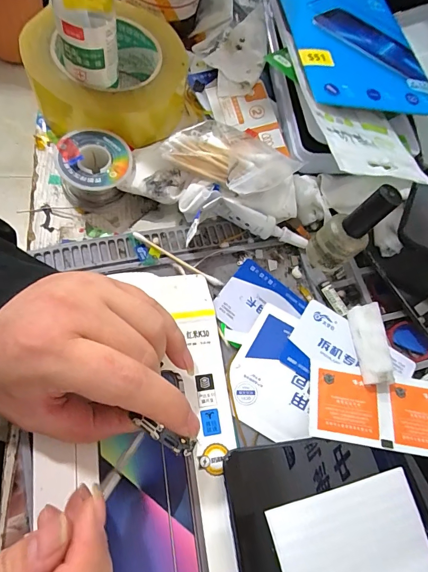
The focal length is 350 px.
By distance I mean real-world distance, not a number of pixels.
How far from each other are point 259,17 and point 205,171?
0.191 meters

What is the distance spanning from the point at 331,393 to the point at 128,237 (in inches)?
7.13

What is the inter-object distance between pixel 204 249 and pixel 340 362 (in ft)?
0.421

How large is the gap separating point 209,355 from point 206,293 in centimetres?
4.5

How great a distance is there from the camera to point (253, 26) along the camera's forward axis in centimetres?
34.7

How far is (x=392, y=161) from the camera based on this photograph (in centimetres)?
25.0

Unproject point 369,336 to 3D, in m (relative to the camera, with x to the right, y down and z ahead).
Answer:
(0.107, 0.035, 0.247)

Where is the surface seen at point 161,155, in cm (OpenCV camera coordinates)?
(-4.0, -9.8, 27.0)

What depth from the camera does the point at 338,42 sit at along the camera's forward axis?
1.010 feet

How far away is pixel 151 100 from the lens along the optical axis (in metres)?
0.273

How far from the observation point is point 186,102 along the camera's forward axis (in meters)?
0.327

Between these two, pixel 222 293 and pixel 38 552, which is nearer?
pixel 38 552

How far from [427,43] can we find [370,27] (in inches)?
2.97

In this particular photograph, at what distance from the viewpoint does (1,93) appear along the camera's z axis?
1215mm

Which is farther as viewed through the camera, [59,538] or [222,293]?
[222,293]

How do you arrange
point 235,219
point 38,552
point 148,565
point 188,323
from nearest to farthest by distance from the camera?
point 38,552, point 148,565, point 188,323, point 235,219

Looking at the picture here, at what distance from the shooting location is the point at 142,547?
0.626 feet

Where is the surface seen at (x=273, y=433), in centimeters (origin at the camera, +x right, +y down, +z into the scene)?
(3.9, 9.7, 23.1)

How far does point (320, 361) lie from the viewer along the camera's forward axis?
247mm

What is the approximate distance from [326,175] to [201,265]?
13.3cm

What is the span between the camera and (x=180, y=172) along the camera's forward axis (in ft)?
0.930

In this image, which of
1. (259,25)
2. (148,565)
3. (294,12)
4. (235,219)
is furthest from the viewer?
(259,25)

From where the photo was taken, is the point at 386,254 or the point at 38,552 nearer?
the point at 38,552
